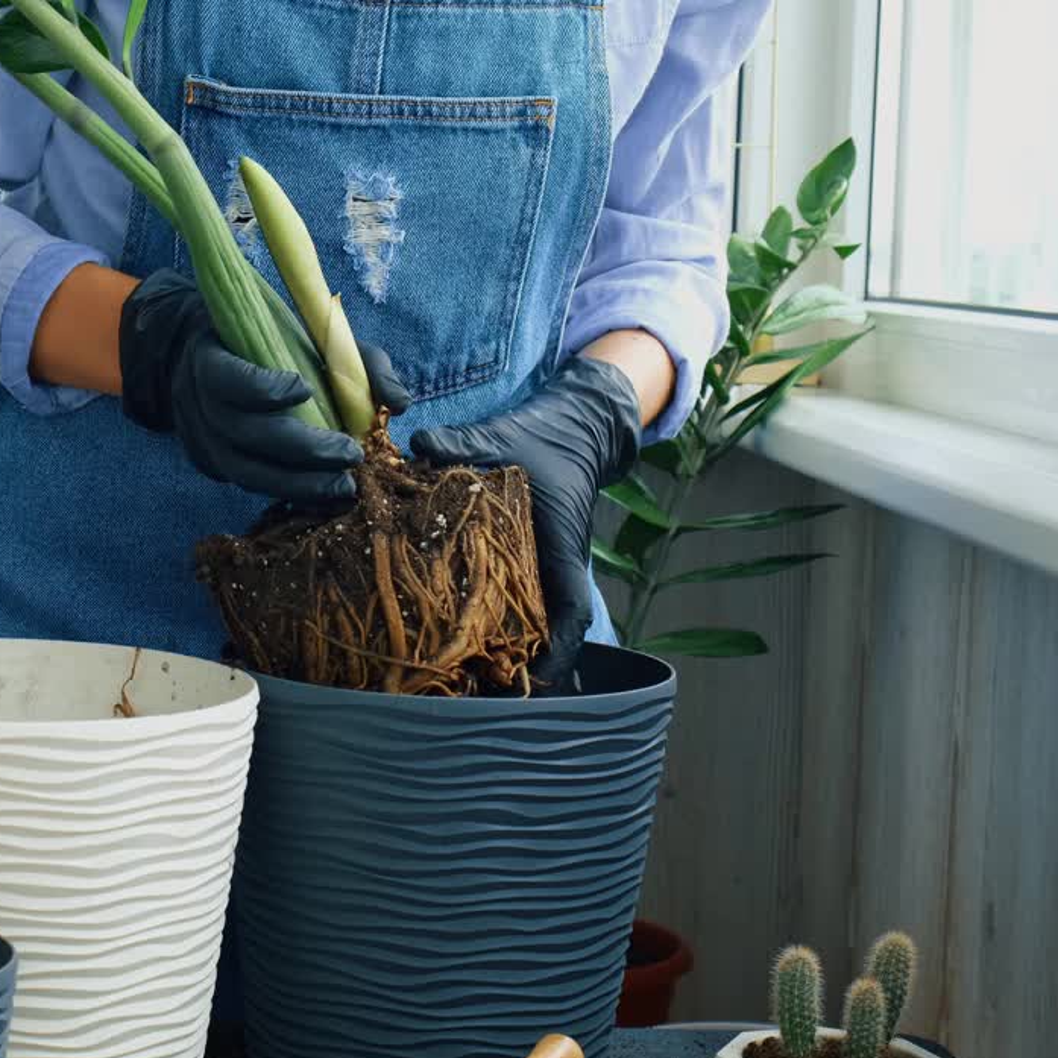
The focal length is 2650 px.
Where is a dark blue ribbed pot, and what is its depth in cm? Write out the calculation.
Pixel: (442, 872)
Opposite edges: (248, 1028), (676, 685)
Apparent span = sqrt((676 - 248)^2 + (1028 - 685)^2) = 548 px
True span: about 25.4 cm
Distance = focal length * true span / apparent span = 2650 * 25.4 / 548 = 122.8 cm
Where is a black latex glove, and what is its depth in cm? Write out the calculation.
Pixel: (560, 481)
Opposite edges: (560, 368), (560, 683)
Apparent span = 683 - 368 = 315 px
True span: about 18.0 cm
Distance = focal length * true span / apparent span = 2650 * 18.0 / 315 = 151.4 cm
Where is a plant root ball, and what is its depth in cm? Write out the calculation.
Pixel: (390, 582)
Opposite edges: (211, 589), (533, 574)
Apparent span = sqrt((533 - 211)^2 + (589 - 574)^2) = 322 px
True span: about 15.5 cm
Distance = focal length * true span / apparent span = 2650 * 15.5 / 322 = 127.6 cm
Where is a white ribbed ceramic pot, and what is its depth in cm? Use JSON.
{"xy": [32, 823], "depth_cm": 112.9}
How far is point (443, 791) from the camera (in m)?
1.20
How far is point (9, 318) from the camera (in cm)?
154.6
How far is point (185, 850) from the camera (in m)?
1.17
